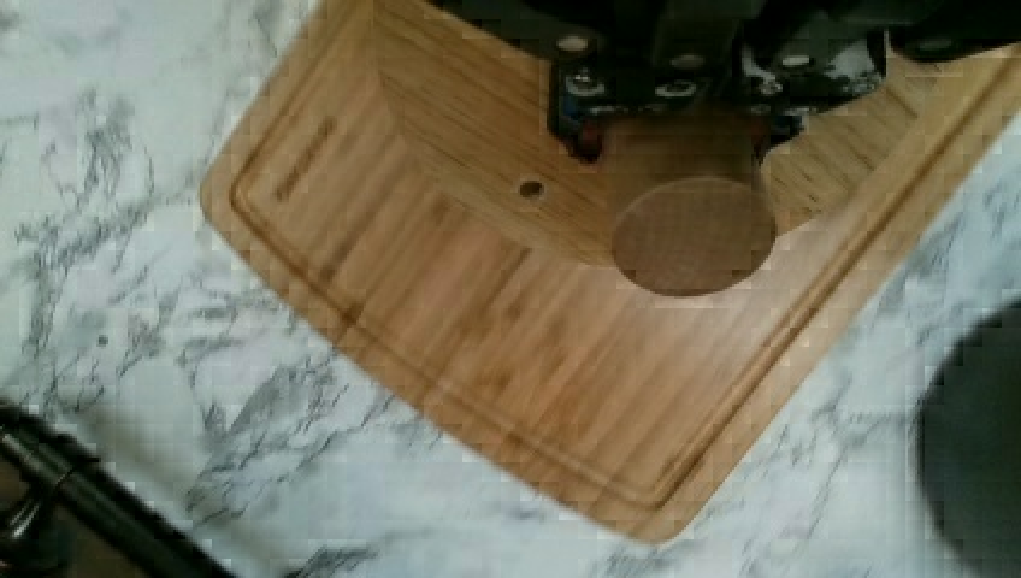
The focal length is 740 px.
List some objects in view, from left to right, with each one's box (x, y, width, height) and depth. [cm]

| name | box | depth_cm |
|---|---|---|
| black metal tube | [0, 405, 231, 173] | 32.1 |
| wooden cutting board | [202, 0, 819, 542] | 36.3 |
| dark round object | [917, 301, 104, 277] | 34.0 |

